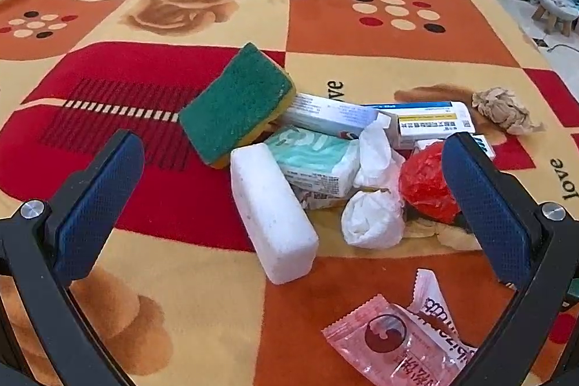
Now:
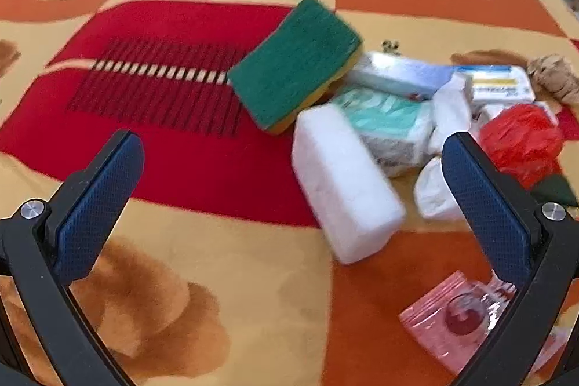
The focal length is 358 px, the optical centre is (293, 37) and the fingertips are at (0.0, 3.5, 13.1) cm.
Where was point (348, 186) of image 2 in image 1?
[267, 215]
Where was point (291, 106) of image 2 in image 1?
[230, 144]
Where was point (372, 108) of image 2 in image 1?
[305, 145]
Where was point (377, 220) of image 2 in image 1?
[292, 246]
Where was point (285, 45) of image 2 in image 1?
[226, 89]
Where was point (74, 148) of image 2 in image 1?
[45, 178]
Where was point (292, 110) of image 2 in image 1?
[231, 147]
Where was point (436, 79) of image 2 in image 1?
[362, 119]
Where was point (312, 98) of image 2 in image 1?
[251, 137]
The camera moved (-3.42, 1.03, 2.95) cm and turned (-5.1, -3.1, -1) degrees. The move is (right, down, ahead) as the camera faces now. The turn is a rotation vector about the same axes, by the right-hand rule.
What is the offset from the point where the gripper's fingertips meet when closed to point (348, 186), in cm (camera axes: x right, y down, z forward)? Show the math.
In image 1: (267, 215)
Lens distortion: too large to triangulate
Depth by eye: about 16.9 cm
Right of the camera: about 2.8 cm
Down from the camera: about 7.5 cm
From the fingertips = (right, down, depth) - fingertips = (2.8, 7.5, 16.9) - (0.0, 3.5, 13.1) = (2.8, 4.0, 3.8) cm
Between the fingers? no
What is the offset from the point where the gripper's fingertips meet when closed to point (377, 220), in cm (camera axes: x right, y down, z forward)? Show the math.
In image 1: (292, 246)
Lens distortion: too large to triangulate
Depth by eye: about 15.4 cm
Right of the camera: about 4.1 cm
Down from the camera: about 8.8 cm
From the fingertips = (right, down, depth) - fingertips = (4.1, 8.8, 15.4) - (0.0, 3.5, 13.1) = (4.1, 5.3, 2.3) cm
Between the fingers? no
